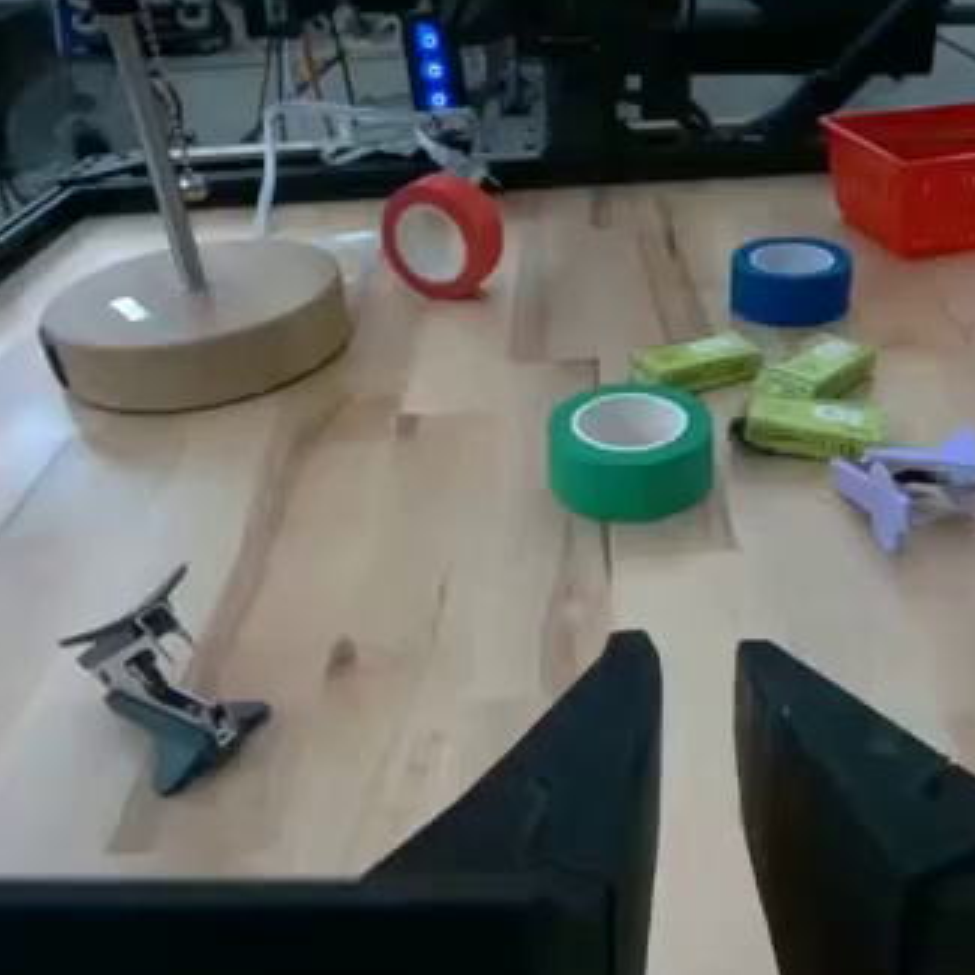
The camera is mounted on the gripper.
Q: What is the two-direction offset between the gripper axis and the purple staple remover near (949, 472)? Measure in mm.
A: 123 millimeters right, then 61 millimeters down.
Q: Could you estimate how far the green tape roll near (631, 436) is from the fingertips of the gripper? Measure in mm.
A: Approximately 311 millimeters.
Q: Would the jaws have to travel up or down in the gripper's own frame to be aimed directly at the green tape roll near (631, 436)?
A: Down.
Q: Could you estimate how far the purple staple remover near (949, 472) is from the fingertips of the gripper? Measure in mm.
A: Approximately 300 millimeters.
